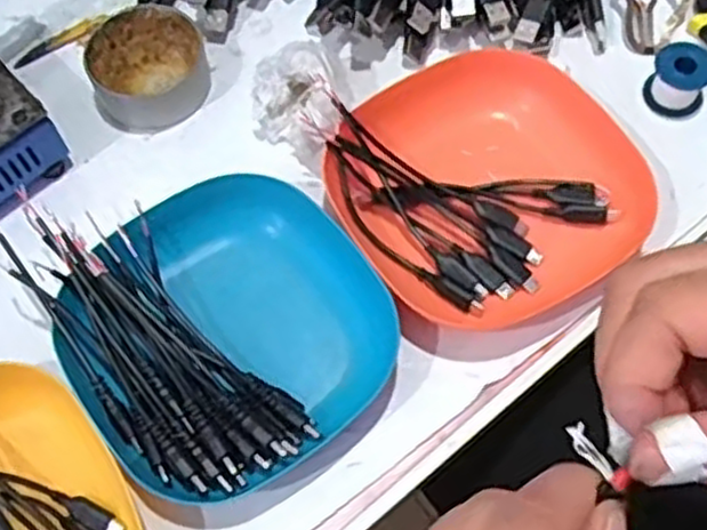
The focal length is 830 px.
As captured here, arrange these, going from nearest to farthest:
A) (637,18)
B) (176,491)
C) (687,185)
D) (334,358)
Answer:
(176,491), (334,358), (687,185), (637,18)

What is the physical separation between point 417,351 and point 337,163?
0.099 meters

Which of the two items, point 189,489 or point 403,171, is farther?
point 403,171

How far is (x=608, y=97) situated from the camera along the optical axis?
448mm

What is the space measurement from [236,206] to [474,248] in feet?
0.387

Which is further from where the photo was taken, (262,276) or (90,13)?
(90,13)

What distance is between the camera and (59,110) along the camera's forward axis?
0.457 metres

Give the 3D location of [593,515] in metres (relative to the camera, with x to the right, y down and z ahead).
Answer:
(0.062, 0.064, 0.215)

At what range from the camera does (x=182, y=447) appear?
13.80 inches

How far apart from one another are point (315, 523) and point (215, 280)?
12.5 centimetres

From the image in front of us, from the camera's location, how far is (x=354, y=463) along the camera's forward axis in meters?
0.367

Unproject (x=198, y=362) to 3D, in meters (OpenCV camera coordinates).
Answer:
(-0.070, 0.044, 0.373)

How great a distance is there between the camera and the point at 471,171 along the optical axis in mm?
432

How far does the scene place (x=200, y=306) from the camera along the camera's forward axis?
403 mm

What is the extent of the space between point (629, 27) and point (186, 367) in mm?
305

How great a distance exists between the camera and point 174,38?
465 mm

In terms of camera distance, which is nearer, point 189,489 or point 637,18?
point 189,489

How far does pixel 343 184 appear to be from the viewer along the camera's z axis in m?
0.407

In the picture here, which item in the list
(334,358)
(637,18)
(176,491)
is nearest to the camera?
(176,491)

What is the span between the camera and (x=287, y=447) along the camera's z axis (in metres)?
0.355

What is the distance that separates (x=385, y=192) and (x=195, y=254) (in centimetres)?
9.9

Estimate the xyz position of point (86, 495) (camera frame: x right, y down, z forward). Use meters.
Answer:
(-0.117, 0.101, 0.359)
